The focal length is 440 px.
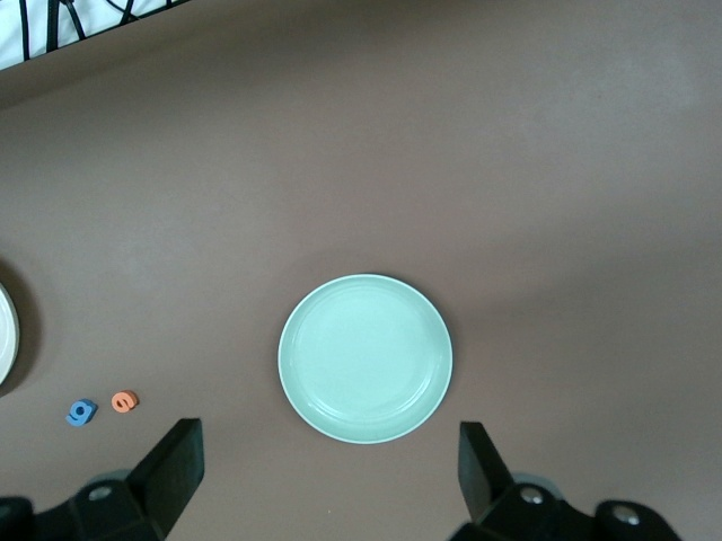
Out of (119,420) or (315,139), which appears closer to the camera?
(315,139)

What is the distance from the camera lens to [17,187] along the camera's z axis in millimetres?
508

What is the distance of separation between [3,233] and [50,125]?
14.1 centimetres

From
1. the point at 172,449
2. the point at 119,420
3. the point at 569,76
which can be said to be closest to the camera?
the point at 172,449

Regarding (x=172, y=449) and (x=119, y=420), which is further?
(x=119, y=420)

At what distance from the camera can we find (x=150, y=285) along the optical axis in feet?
1.70

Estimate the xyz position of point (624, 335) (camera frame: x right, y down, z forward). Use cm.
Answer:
(30.8, 7.5, 51.2)

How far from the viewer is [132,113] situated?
0.50m

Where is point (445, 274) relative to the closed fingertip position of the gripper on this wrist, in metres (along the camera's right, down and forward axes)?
(0.105, -0.057, 0.345)

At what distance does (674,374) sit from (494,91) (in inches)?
15.57

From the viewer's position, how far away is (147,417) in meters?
0.53

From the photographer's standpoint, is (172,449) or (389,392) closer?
(172,449)

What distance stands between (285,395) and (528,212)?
0.36 meters

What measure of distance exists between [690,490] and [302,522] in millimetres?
478

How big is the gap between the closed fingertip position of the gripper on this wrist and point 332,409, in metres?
0.37

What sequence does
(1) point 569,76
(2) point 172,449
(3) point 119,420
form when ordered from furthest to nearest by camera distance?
1. (3) point 119,420
2. (1) point 569,76
3. (2) point 172,449

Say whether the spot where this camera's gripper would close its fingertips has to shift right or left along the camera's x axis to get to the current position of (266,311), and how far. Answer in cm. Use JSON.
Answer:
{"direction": "left", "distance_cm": 10.4}

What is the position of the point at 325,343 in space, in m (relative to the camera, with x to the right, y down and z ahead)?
(-0.045, 0.083, 0.514)

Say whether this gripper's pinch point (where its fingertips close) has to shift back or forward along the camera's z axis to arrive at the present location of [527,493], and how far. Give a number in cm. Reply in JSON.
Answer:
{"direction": "back", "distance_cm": 6.0}

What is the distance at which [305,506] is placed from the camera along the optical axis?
0.54m

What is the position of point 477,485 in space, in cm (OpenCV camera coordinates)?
(3.2, 6.1, 12.4)

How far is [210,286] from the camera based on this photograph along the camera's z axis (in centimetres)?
51.6

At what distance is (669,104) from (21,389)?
0.84m

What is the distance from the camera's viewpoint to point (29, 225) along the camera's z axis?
1.680 feet

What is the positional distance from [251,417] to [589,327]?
42.0cm

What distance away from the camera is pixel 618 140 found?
0.49m

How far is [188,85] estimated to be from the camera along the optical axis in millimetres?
493
